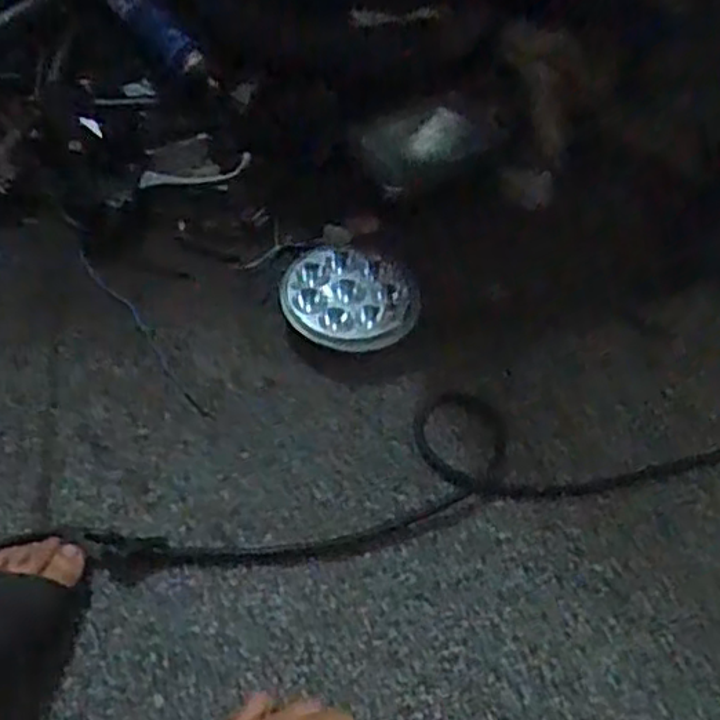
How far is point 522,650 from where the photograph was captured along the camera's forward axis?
64.6 cm

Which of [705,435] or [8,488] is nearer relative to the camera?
[8,488]

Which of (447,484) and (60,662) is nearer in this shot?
(60,662)

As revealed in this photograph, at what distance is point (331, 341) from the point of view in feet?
2.609

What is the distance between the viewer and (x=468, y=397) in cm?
77.8

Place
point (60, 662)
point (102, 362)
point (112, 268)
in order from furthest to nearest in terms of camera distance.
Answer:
1. point (112, 268)
2. point (102, 362)
3. point (60, 662)

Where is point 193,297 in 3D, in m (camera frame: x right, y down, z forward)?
(-0.168, -0.063, 0.834)

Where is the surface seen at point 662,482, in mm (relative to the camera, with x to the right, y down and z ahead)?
(270, 109, 746)

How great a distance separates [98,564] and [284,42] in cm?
57.8

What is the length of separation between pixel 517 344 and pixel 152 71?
0.549 meters

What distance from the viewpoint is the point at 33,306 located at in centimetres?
82.3

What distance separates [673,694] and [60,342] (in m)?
0.615

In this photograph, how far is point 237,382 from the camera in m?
0.778

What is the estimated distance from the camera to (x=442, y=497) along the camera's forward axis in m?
0.717

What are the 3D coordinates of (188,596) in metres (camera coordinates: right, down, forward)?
(-0.137, 0.189, 0.649)

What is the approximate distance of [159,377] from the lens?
0.774 metres

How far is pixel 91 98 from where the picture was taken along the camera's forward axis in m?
0.899

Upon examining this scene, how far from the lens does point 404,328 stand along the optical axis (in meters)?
0.782

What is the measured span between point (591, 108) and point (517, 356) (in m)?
0.355

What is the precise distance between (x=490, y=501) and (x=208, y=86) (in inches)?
22.46

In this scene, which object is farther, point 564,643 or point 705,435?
point 705,435

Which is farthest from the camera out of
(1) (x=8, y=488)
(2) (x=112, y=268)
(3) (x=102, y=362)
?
(2) (x=112, y=268)

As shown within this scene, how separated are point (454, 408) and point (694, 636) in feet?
0.897
